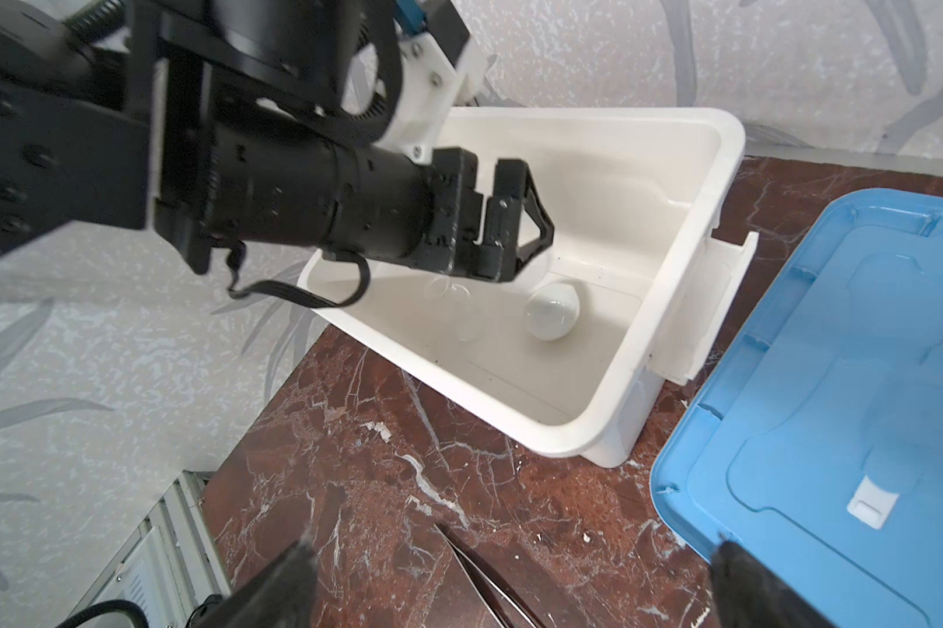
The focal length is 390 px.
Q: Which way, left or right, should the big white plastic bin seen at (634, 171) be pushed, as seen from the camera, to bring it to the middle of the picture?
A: left
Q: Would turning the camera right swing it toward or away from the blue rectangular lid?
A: toward
